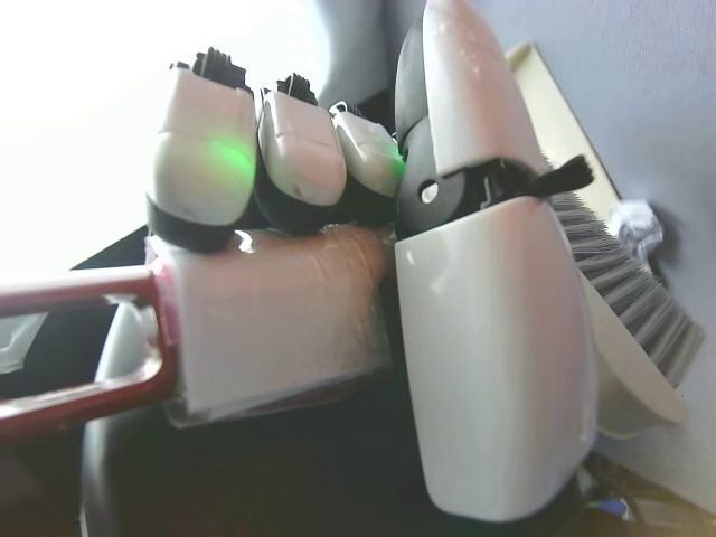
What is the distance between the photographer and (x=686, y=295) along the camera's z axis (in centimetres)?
21.2

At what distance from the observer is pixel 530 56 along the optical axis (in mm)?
220

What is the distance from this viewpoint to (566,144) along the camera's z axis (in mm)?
233
